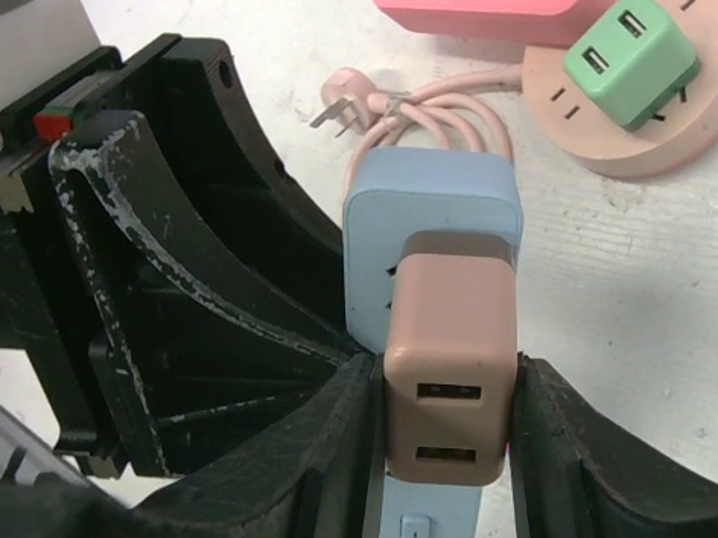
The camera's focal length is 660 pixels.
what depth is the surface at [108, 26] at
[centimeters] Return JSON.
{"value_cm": 65.5}
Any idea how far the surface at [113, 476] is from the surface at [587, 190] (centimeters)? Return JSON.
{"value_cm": 23.9}
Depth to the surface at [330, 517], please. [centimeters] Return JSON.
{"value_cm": 9.2}
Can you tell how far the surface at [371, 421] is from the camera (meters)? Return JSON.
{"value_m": 0.127}
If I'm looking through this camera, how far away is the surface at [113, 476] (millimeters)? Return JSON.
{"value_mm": 184}
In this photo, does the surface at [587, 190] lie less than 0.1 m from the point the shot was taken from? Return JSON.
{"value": false}
